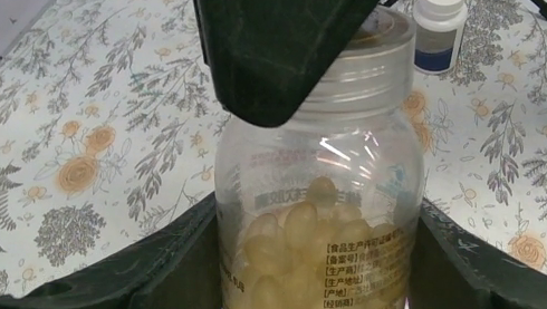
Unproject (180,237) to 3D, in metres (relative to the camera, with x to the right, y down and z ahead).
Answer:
(-0.019, 0.017, 0.105)

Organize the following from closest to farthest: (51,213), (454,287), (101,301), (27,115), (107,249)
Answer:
(101,301) → (454,287) → (107,249) → (51,213) → (27,115)

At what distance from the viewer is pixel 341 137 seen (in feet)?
0.330

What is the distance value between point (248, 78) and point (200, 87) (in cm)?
44.2

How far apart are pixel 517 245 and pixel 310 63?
36.0cm

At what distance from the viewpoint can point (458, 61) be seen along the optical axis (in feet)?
1.539

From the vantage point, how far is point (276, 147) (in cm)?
10.1

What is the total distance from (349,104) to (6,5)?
0.626m

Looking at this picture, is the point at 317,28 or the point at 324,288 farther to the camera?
the point at 324,288

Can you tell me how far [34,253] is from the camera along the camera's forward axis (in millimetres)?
445

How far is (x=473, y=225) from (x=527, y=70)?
0.585 feet

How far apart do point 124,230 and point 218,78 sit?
15.36 inches

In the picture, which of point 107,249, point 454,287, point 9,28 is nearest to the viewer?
point 454,287

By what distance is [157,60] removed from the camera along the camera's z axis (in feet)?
1.771

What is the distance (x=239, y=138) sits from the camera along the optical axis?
10.8cm

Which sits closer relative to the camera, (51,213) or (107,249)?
(107,249)

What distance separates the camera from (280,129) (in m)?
0.101

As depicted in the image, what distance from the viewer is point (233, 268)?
114 mm

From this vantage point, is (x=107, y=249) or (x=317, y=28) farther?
(x=107, y=249)

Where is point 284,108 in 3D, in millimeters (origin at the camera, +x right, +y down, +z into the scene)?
(2, -8, 80)

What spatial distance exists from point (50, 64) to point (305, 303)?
0.543 metres

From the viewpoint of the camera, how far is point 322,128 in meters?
0.100

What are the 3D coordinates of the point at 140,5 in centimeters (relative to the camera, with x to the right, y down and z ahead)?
(-16.0, -18.1, 59.3)
